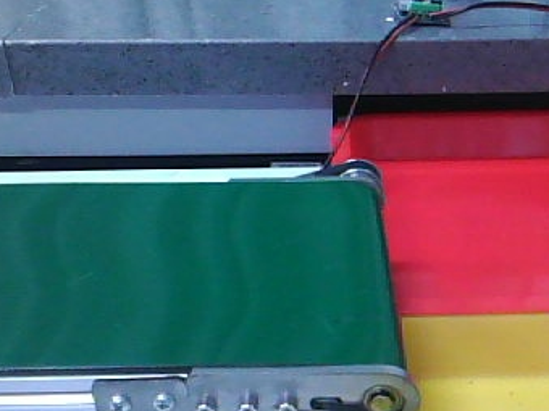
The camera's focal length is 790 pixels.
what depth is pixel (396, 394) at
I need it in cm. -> About 27.7 cm.
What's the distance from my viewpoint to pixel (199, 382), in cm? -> Maybe 28.0 cm.
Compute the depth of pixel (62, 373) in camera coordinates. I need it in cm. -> It's about 28.4 cm away.
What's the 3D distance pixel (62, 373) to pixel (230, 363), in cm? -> Somewhere around 5.9 cm.
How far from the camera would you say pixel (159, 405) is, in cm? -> Maybe 28.4 cm.
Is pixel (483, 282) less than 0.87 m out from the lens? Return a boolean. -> true
